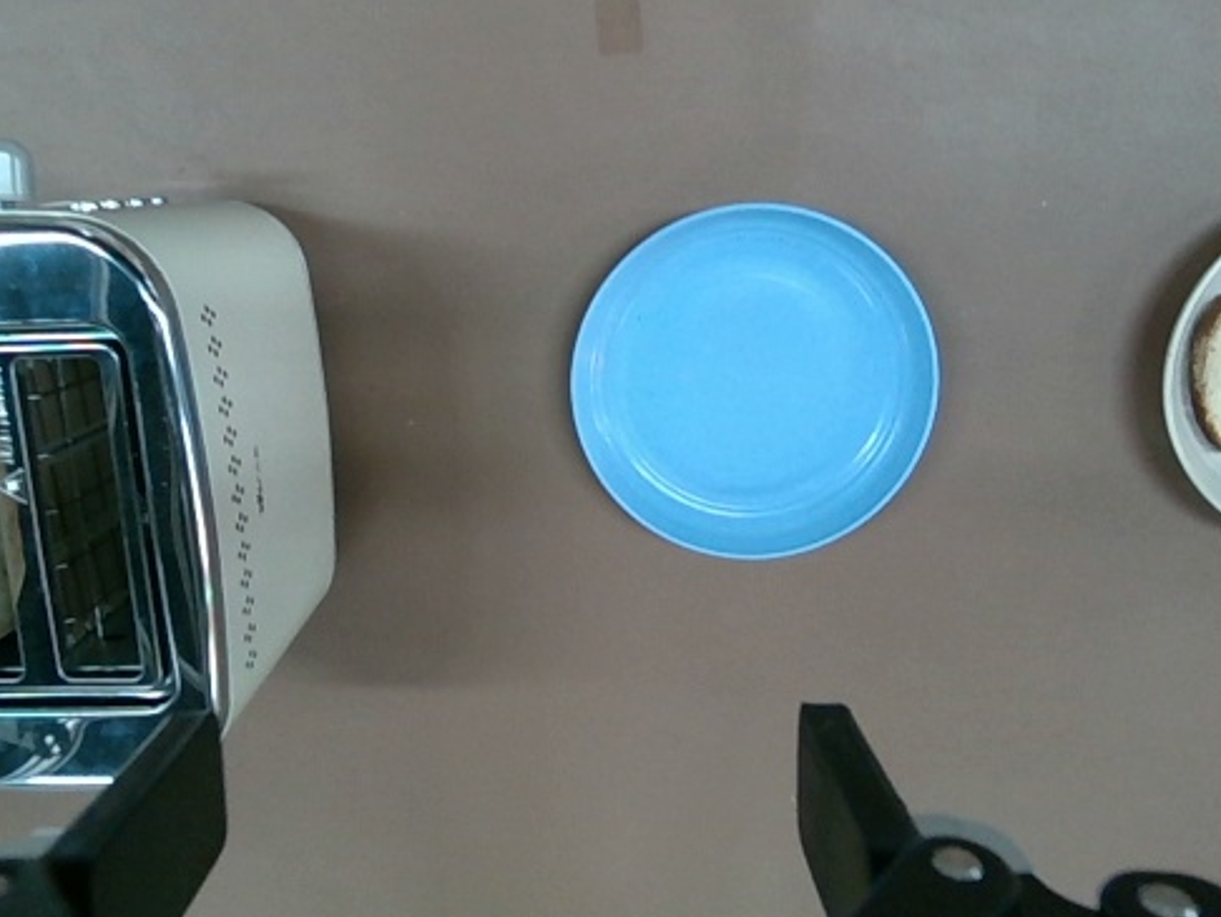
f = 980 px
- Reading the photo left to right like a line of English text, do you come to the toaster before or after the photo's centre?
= before
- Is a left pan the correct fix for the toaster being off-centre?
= yes
